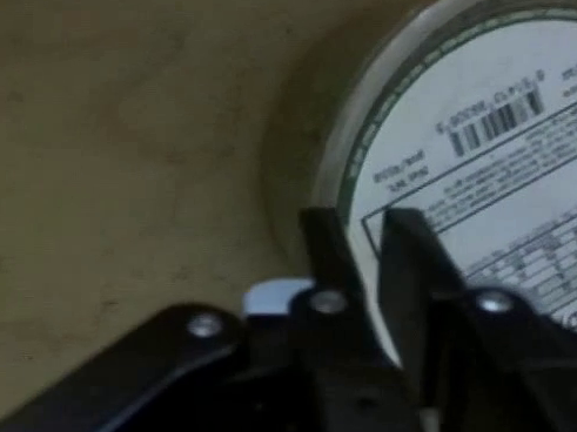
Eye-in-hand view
depth from camera for the surface at (x=359, y=56)
Answer: 0.25 m
depth from camera for the big round tin located at (x=536, y=134)
Answer: 0.21 m
depth from camera for the surface at (x=494, y=358)
Answer: 0.11 m
depth from camera for the surface at (x=295, y=303)
Answer: 0.13 m
depth from camera for the surface at (x=445, y=186)
Answer: 0.20 m
depth from camera for the surface at (x=354, y=335)
Answer: 0.12 m
What's the range from the camera to the surface at (x=237, y=102)?
Answer: 0.25 m
What's the distance from my viewpoint to the surface at (x=71, y=175)?
Answer: 0.24 m
